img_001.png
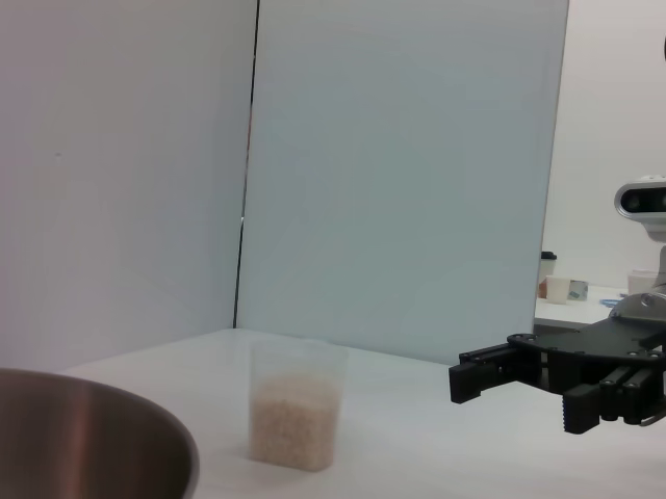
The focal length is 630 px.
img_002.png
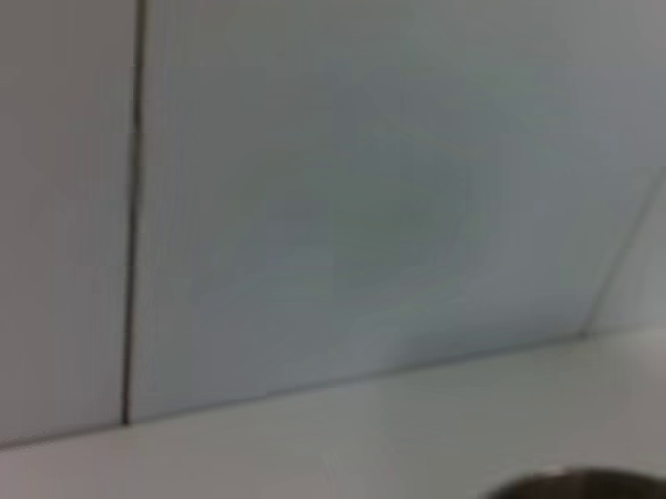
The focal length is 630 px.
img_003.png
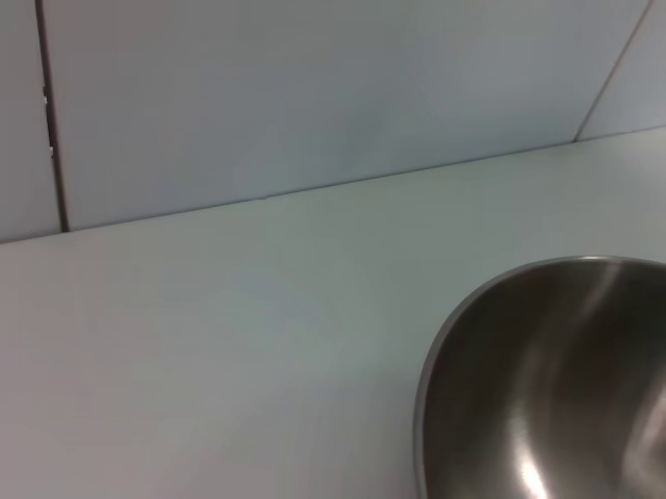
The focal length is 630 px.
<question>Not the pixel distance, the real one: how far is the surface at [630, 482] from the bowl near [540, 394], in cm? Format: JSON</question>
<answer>{"estimate_cm": 5.5}</answer>
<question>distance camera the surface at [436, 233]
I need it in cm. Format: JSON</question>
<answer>{"estimate_cm": 40.7}</answer>
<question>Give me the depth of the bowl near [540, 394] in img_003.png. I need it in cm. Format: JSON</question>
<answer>{"estimate_cm": 28.4}</answer>
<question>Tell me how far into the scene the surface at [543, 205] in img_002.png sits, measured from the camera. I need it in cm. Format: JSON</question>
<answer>{"estimate_cm": 45.8}</answer>
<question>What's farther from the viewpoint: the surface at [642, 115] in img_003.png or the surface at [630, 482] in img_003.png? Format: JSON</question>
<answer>{"estimate": "surface at [642, 115] in img_003.png"}</answer>
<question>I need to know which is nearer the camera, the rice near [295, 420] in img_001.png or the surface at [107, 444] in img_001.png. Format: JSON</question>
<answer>{"estimate": "surface at [107, 444] in img_001.png"}</answer>
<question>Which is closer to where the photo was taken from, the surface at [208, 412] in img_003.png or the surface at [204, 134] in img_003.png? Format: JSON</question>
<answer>{"estimate": "surface at [208, 412] in img_003.png"}</answer>
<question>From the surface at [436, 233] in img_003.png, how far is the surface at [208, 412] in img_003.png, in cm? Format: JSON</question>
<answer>{"estimate_cm": 19.4}</answer>
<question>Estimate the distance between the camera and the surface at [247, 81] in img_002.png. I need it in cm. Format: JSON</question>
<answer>{"estimate_cm": 31.3}</answer>
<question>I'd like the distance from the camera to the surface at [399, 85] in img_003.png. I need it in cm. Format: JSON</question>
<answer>{"estimate_cm": 38.8}</answer>
